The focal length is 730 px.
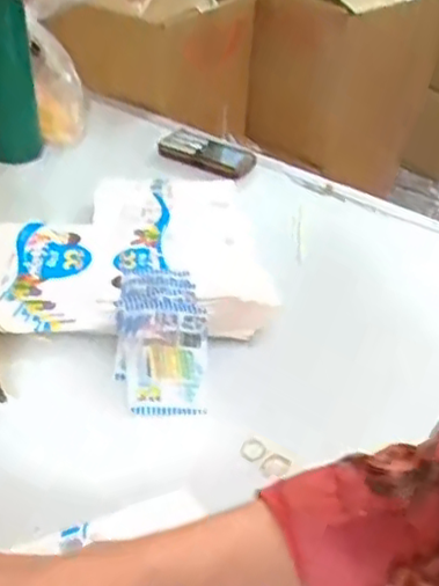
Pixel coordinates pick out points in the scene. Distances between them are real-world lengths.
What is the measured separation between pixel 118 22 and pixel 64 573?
3.126 ft

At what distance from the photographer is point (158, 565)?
0.32 m

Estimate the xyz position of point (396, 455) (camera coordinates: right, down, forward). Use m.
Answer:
(0.091, 0.083, 0.363)

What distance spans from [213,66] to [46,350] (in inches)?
32.14

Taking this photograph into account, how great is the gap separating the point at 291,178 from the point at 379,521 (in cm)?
69.1

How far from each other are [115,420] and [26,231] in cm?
29.2

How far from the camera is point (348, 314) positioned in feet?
3.31

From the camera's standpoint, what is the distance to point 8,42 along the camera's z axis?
890 millimetres

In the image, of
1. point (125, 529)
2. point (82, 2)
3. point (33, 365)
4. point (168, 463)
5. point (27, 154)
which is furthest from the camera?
point (82, 2)

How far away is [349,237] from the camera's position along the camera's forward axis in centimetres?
94.2

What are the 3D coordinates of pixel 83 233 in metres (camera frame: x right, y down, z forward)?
(-0.142, -0.061, 0.797)

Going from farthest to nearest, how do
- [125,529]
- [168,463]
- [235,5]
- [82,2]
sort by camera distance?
[235,5] → [82,2] → [168,463] → [125,529]

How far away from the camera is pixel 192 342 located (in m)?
0.65

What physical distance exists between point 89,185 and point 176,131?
0.15 metres

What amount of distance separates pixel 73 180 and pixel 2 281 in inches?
11.18

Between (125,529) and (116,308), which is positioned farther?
(116,308)

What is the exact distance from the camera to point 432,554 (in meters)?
0.34

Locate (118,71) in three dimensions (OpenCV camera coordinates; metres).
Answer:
(-0.150, -0.332, 1.166)

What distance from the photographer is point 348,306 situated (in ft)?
3.28

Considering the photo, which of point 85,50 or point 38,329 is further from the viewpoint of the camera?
point 85,50

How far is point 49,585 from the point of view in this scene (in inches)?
11.97

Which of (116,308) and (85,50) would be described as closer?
(116,308)

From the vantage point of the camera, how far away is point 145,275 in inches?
27.48
